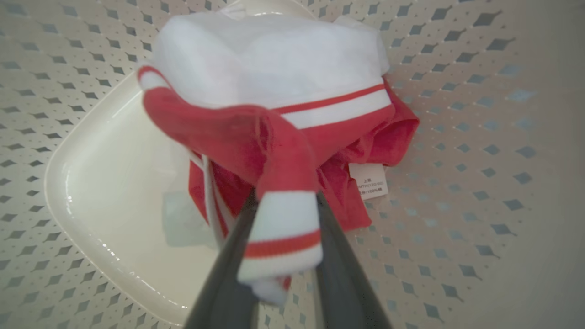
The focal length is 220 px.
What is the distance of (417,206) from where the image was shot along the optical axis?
0.441 ft

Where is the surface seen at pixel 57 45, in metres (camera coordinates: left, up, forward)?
(0.121, 0.058, 0.107)

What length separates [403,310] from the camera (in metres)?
0.102

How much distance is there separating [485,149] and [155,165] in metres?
0.213

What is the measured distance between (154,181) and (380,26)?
0.193 metres

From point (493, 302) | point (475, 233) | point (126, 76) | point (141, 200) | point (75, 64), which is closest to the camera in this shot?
point (493, 302)

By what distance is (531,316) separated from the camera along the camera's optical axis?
0.068m

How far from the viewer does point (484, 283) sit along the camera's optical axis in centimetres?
8.6

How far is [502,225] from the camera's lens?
0.092m

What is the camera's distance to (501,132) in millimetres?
102

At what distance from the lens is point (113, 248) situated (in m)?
0.166

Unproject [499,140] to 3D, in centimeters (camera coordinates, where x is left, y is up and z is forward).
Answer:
(-9.8, 0.8, 10.3)

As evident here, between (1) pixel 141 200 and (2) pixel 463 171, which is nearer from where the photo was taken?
(2) pixel 463 171

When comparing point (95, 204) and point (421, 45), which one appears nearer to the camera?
point (421, 45)

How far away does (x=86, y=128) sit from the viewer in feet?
0.505

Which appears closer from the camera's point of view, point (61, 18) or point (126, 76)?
point (61, 18)

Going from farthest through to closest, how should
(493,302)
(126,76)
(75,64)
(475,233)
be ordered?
(126,76) → (75,64) → (475,233) → (493,302)

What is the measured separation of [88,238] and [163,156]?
0.265ft

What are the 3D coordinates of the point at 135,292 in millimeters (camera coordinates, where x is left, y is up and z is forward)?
(118, -102, 161)

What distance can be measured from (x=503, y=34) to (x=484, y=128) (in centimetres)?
4.3

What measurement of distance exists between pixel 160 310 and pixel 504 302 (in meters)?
0.209

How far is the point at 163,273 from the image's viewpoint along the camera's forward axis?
17.5 centimetres

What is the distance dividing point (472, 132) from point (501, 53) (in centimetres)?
3.9
